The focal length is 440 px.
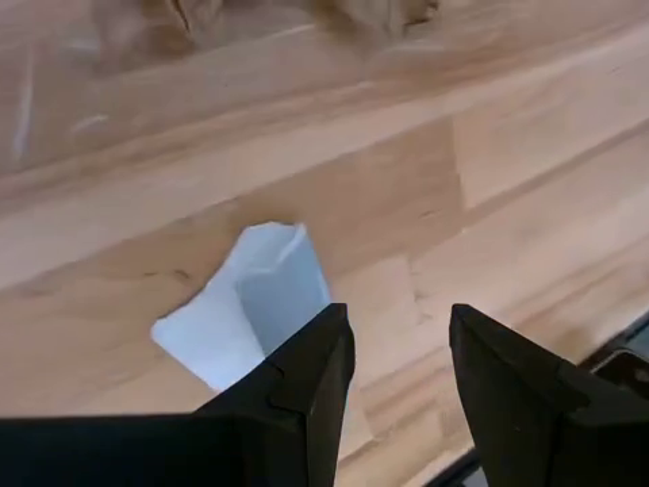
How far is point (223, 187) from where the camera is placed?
0.476ft

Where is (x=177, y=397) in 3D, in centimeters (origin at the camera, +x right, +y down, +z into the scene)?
(-5.1, 5.4, 15.9)

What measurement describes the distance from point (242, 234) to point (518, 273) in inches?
5.76

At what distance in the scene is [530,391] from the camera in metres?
0.063

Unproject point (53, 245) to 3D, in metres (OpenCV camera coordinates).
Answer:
(-0.076, 0.001, 0.130)

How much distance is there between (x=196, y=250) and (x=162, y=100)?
0.047 meters

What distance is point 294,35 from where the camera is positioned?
141mm

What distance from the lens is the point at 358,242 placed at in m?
0.173

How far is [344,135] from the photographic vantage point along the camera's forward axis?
15.8cm

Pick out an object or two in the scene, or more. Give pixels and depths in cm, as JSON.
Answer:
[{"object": "white scrap", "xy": [245, 305], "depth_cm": 15.5}]

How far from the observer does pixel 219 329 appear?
15.6 centimetres

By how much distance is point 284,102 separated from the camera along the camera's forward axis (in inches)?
5.73

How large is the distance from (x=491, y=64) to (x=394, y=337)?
0.124m

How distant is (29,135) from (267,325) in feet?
0.293

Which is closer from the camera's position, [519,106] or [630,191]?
[519,106]

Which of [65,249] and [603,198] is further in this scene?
[603,198]

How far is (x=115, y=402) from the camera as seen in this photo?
0.491ft

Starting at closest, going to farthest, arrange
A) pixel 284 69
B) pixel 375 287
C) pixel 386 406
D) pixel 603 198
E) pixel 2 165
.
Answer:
pixel 2 165
pixel 284 69
pixel 375 287
pixel 386 406
pixel 603 198
